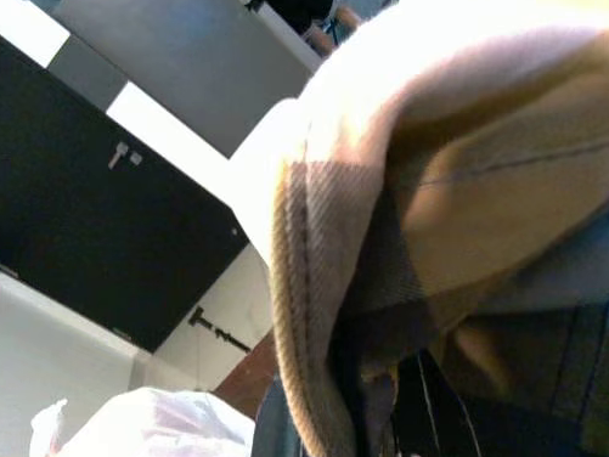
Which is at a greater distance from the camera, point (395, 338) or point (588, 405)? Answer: Point (588, 405)
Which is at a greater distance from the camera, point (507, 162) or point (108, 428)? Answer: Point (108, 428)
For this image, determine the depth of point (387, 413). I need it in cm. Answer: About 6.4 centimeters
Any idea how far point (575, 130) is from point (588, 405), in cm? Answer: About 6.2 centimeters
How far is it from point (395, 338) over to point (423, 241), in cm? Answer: About 1.3 centimeters
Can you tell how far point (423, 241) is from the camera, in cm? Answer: About 6.1 centimeters
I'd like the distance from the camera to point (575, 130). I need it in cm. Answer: About 6.3 centimeters
